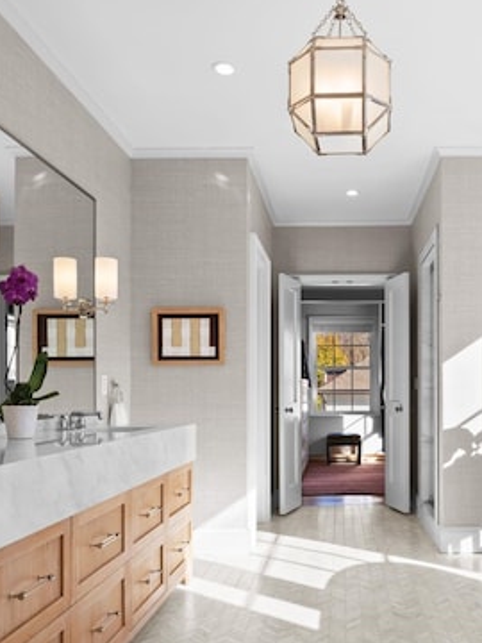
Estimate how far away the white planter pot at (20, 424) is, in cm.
244.1
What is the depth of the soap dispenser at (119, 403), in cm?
363.6
